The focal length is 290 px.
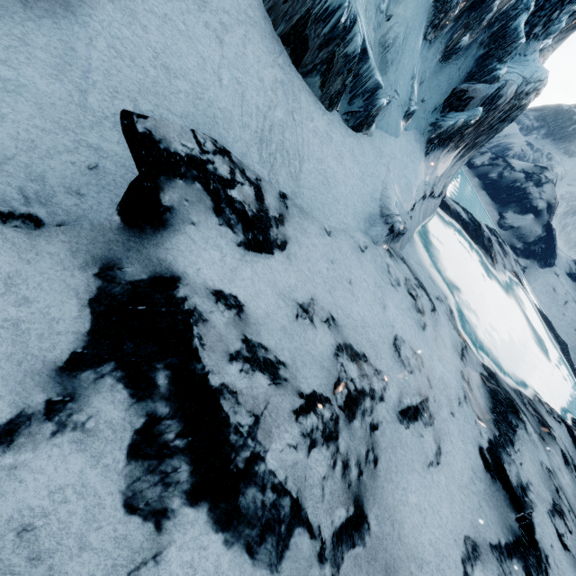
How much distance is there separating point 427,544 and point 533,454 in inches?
234

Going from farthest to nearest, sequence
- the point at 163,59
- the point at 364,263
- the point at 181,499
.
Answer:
the point at 364,263, the point at 163,59, the point at 181,499

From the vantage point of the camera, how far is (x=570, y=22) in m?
18.1

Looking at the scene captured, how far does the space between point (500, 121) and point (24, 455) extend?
17017 millimetres

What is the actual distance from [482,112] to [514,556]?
1340 cm

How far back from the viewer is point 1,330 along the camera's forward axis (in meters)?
2.38

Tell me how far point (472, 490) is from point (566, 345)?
1093 inches

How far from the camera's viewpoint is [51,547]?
1989 millimetres

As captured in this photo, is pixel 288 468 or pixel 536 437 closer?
pixel 288 468

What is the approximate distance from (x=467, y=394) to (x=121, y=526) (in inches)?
328

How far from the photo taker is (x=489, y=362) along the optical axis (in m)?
11.3

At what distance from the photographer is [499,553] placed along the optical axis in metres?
5.45

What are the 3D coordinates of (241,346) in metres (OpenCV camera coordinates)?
(-0.55, 0.69, 3.39)

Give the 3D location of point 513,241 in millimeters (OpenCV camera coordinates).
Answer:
(24120, -4959, 30812)

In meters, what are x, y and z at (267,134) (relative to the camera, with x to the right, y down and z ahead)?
(-0.38, -2.85, 5.34)

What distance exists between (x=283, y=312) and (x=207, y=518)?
247 centimetres

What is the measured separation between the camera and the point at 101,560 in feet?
6.86

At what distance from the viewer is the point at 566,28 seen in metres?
18.4

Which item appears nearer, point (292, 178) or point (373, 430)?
point (373, 430)

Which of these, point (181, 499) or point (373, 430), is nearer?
point (181, 499)

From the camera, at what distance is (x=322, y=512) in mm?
3256

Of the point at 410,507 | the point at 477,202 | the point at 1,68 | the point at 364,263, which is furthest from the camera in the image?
the point at 477,202

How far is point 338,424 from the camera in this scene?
12.9 ft
